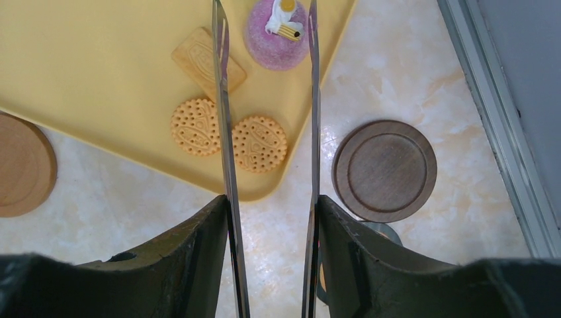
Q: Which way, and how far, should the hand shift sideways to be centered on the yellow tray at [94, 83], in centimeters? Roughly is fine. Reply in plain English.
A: The off-center distance of the yellow tray at [94, 83] from the gripper centerline is 15 cm to the left.
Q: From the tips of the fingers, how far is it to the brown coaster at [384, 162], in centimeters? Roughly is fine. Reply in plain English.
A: Measured from the fingertips, the brown coaster at [384, 162] is 14 cm away.
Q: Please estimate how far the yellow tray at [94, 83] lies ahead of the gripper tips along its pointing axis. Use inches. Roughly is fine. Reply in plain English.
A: The gripper's remaining advance to be level with the yellow tray at [94, 83] is 5 in.
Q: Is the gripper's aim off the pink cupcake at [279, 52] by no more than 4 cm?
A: Yes
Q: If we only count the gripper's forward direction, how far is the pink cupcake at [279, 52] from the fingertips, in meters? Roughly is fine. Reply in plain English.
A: Ignoring sideways offset, the pink cupcake at [279, 52] is ahead of the fingertips along the gripper's pointing direction by 0.11 m.
